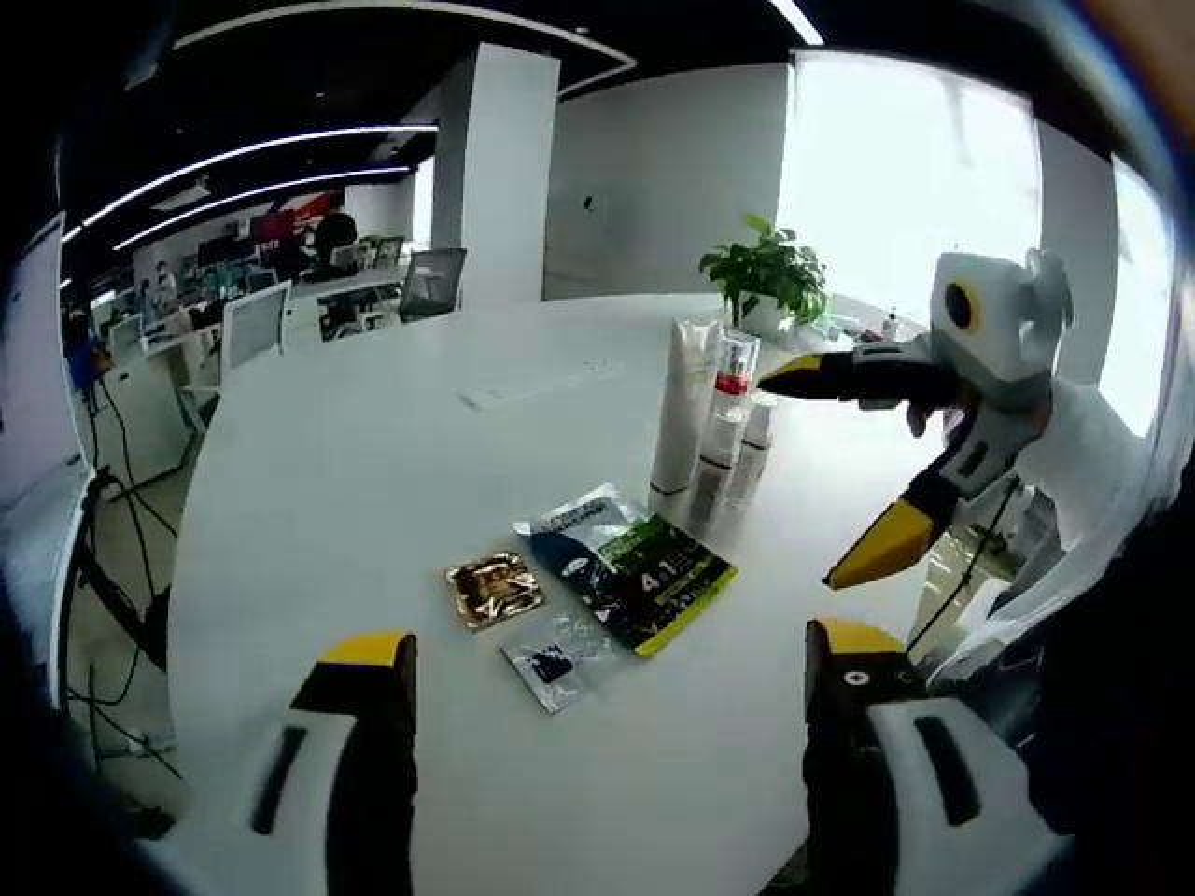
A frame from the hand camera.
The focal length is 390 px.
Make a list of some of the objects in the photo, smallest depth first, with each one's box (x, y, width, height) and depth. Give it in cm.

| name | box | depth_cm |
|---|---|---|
| gold square sachet | [444, 551, 101, 80] | 27.7 |
| small clear bottle | [700, 330, 60, 135] | 28.4 |
| black green snack packet | [515, 483, 223, 174] | 29.4 |
| small clear bottle | [689, 414, 56, 120] | 30.0 |
| small clear bottle | [724, 392, 53, 116] | 32.6 |
| white power strip | [459, 360, 167, 53] | 55.1 |
| green potted plant | [698, 215, 129, 123] | 95.2 |
| black office chair | [398, 248, 69, 75] | 195.9 |
| white office chair | [329, 243, 37, 30] | 252.7 |
| black office chair | [372, 235, 33, 34] | 285.9 |

